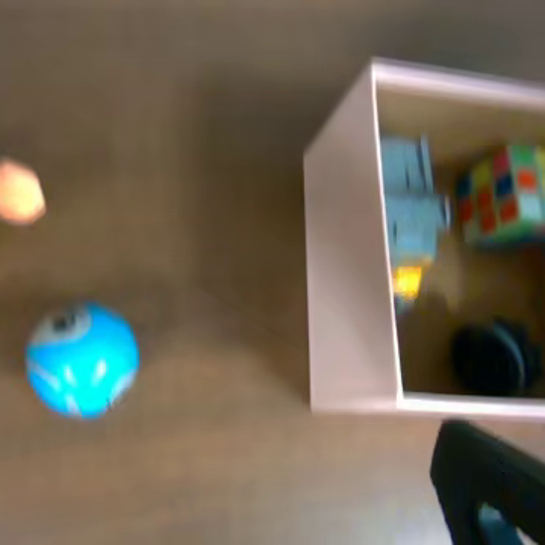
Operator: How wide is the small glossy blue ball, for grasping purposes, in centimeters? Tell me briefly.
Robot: Something like 5.8 cm.
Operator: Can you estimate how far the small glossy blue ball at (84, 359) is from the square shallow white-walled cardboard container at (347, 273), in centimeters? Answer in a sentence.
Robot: It's about 15.1 cm.
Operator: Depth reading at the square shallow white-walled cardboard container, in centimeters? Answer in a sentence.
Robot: I'd estimate 27.9 cm.
